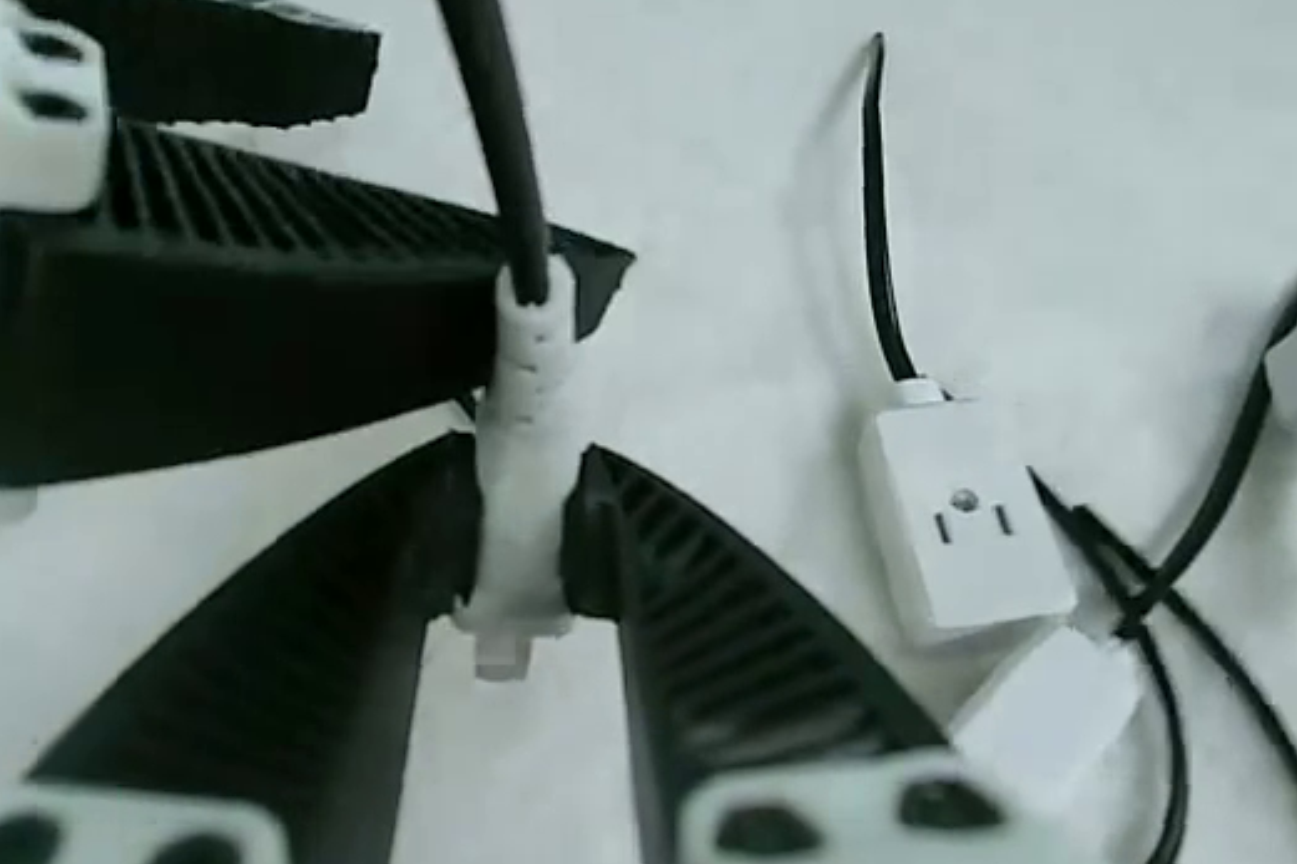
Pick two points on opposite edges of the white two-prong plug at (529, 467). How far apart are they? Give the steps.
Actual size ≈ 1.1 cm
Edges: (477, 462), (576, 472)
Apparent size = sqrt((576 - 477)^2 + (472 - 462)^2) = 100 px
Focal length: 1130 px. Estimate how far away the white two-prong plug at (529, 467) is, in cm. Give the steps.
Depth = focal length * actual size / apparent size = 1130 * 1.1 / 100 = 12.4 cm
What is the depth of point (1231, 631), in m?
0.228
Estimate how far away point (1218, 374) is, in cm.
26.3
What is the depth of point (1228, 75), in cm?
32.0
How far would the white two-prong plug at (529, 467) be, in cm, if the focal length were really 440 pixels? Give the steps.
Depth = focal length * actual size / apparent size = 440 * 1.1 / 100 = 4.8 cm
